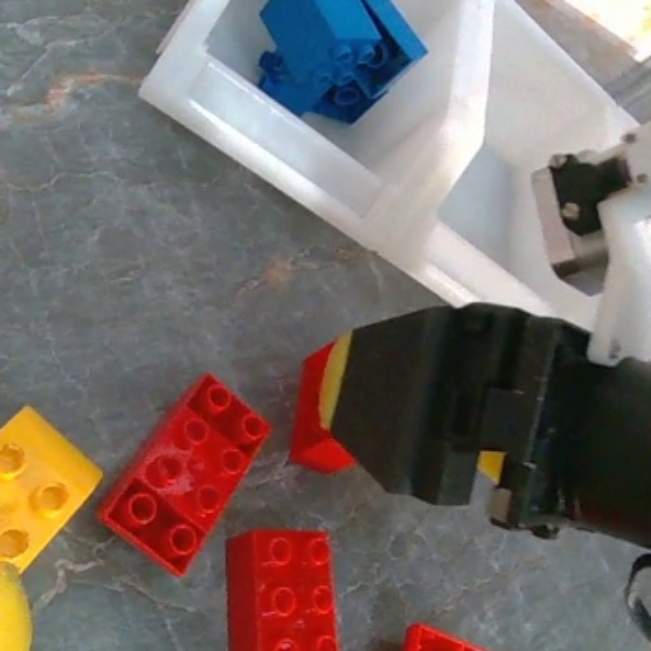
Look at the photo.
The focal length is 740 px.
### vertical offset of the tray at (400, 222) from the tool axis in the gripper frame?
0.031m down

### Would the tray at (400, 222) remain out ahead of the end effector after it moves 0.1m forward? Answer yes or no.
yes

